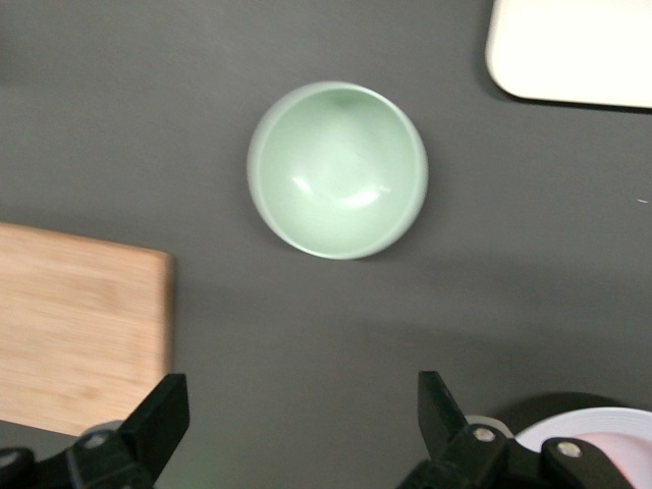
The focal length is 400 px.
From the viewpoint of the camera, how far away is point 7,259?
0.411 m

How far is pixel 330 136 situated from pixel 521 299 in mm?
232

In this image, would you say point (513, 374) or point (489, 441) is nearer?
point (489, 441)

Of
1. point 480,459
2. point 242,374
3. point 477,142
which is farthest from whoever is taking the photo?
point 242,374

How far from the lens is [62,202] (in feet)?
1.322

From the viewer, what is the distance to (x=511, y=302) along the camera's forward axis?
37.0 cm

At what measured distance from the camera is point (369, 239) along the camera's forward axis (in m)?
0.329

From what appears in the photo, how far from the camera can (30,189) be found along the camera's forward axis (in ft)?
1.325

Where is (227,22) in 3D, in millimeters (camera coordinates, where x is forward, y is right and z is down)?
(344, -89, -198)

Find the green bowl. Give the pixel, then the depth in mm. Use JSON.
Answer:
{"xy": [337, 170], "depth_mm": 356}

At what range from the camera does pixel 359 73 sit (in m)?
0.340

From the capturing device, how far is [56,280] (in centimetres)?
41.0

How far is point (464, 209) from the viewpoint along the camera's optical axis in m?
0.355

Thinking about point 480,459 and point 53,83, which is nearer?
point 480,459

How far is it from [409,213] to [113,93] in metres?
0.298

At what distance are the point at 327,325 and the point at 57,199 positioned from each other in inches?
12.05

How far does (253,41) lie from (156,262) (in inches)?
8.92

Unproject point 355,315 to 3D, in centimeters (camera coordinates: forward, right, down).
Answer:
(39.3, 2.6, 6.6)
